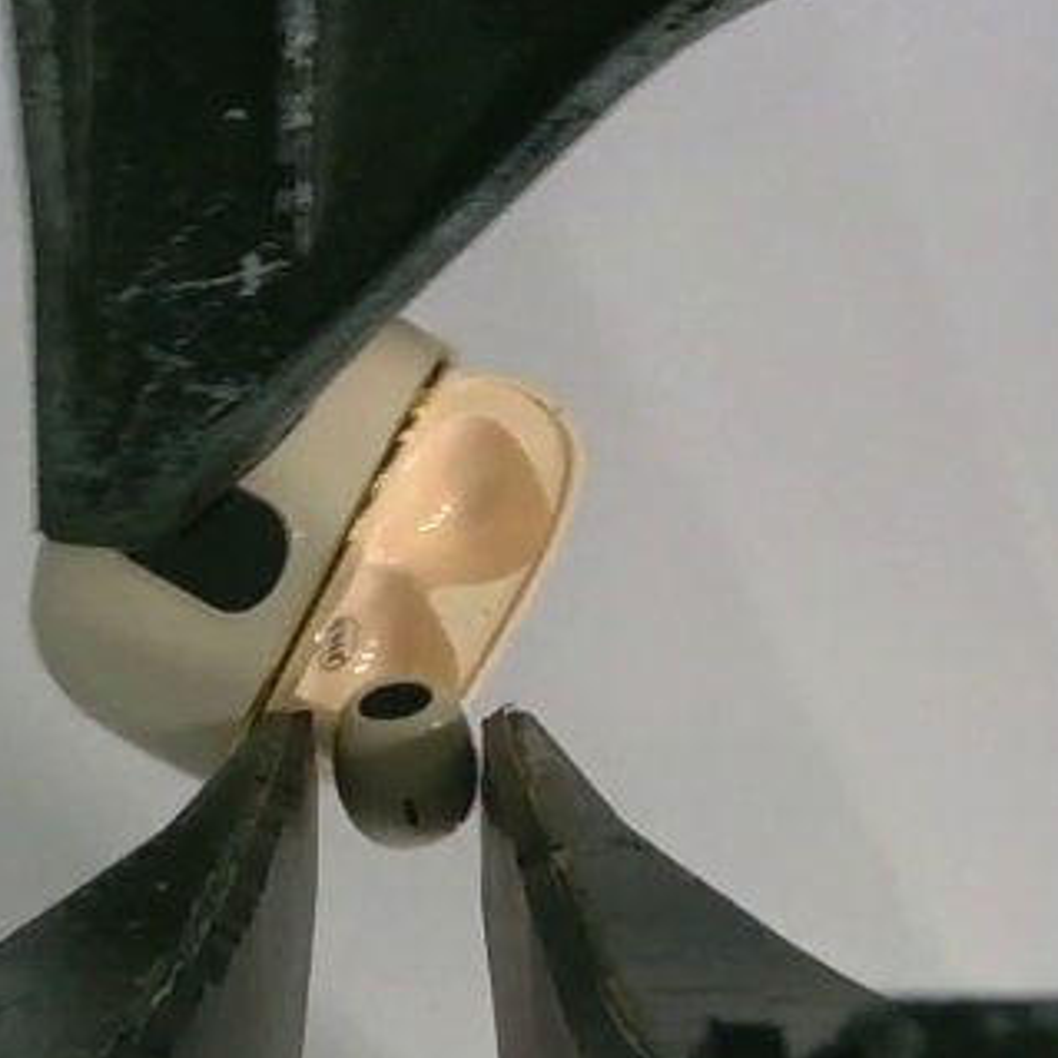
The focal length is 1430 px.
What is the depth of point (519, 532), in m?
0.166
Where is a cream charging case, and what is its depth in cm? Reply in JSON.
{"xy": [343, 582], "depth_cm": 15.2}
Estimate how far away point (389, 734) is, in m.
0.141
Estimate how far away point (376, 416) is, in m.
0.149
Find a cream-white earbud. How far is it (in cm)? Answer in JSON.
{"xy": [402, 747], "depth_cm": 14.0}
